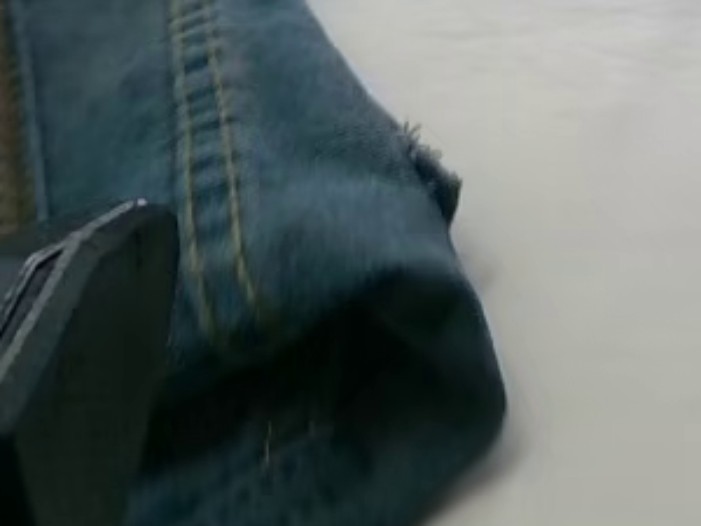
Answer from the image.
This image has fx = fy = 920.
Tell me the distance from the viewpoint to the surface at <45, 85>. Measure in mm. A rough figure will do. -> 198mm.
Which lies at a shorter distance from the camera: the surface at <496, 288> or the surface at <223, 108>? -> The surface at <496, 288>.
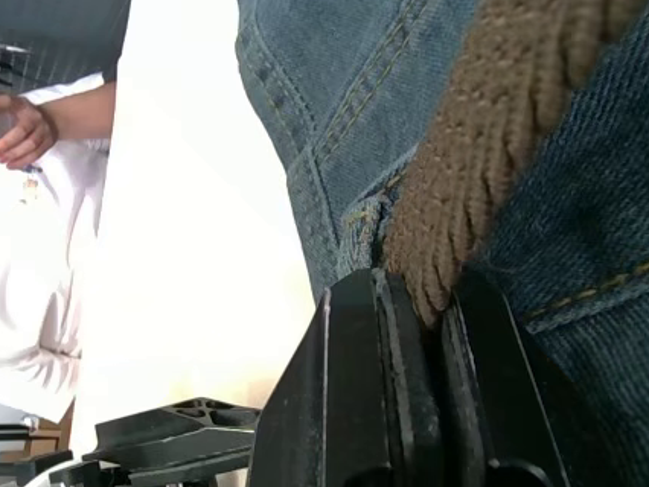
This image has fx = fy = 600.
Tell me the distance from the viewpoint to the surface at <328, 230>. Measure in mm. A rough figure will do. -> 160mm.
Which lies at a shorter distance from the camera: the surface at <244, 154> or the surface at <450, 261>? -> The surface at <450, 261>.
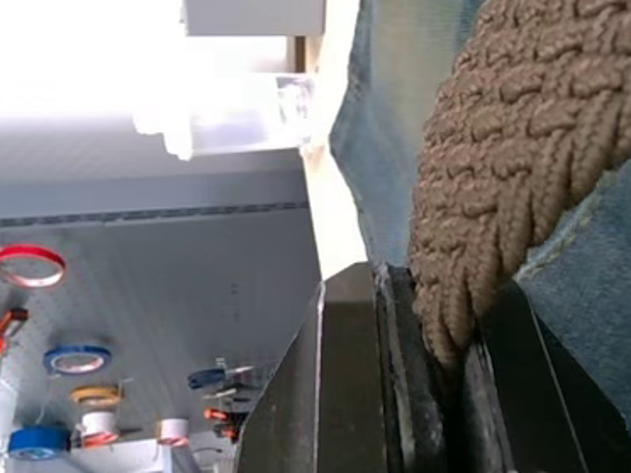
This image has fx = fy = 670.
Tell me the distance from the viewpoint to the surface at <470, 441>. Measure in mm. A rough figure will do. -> 62mm.
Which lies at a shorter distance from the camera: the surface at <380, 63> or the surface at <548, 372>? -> The surface at <548, 372>.
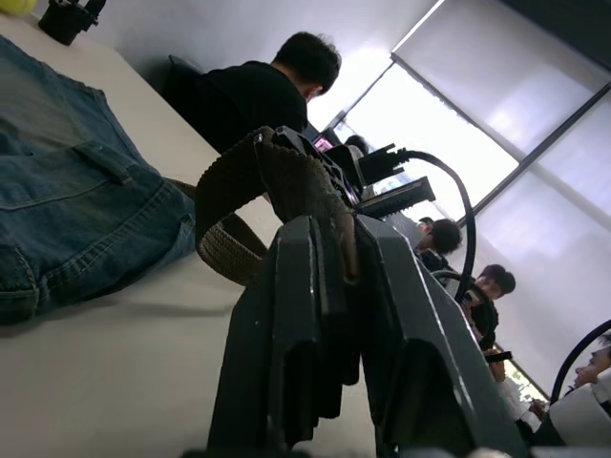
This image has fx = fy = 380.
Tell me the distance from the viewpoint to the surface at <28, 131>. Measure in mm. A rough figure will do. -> 332mm.
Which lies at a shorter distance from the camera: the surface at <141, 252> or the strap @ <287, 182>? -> The strap @ <287, 182>.
